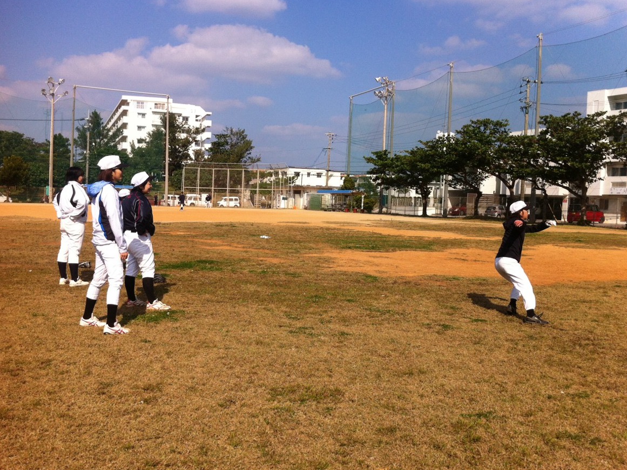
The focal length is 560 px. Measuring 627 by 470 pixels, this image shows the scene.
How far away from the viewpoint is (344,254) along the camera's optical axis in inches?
618

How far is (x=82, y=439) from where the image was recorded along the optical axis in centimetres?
363

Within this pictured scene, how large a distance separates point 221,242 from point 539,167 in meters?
33.1

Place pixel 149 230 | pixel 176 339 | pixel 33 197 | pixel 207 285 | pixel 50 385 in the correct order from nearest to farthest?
pixel 50 385, pixel 176 339, pixel 149 230, pixel 207 285, pixel 33 197

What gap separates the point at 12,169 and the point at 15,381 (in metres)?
55.9

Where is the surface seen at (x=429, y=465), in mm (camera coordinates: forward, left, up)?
(3473, -716, -1422)

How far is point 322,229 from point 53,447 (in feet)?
75.0

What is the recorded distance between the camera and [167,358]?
534 centimetres

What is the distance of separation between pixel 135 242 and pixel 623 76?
51.7 meters

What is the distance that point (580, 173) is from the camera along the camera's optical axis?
4094 centimetres

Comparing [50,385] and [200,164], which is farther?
[200,164]

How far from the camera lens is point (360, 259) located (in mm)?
14482

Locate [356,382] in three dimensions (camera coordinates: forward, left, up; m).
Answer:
(4.85, -0.37, -1.28)

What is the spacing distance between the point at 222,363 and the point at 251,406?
1.08 m

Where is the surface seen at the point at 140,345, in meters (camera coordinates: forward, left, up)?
(5.75, 1.78, -1.14)

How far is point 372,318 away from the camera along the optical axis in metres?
7.38

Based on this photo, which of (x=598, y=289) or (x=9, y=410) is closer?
(x=9, y=410)

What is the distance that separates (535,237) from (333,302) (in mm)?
18846

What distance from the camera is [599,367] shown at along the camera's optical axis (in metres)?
5.51

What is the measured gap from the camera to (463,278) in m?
11.6

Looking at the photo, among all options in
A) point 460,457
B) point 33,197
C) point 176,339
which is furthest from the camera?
point 33,197

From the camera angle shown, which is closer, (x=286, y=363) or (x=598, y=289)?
(x=286, y=363)

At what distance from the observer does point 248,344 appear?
5908mm
